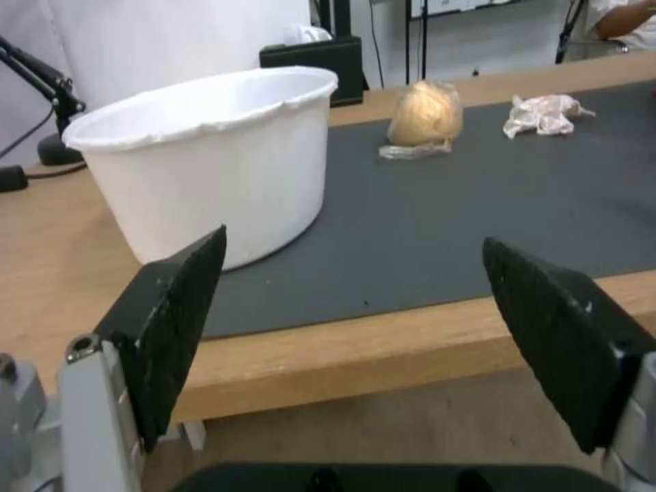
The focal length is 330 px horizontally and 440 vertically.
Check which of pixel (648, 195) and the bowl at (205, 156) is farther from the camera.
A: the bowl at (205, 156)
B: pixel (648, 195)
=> B
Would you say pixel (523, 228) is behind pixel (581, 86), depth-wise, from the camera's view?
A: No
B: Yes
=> A
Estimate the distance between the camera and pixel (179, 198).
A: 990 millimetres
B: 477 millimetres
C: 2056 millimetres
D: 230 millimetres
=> D
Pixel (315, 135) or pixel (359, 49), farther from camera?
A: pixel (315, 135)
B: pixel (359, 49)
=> B
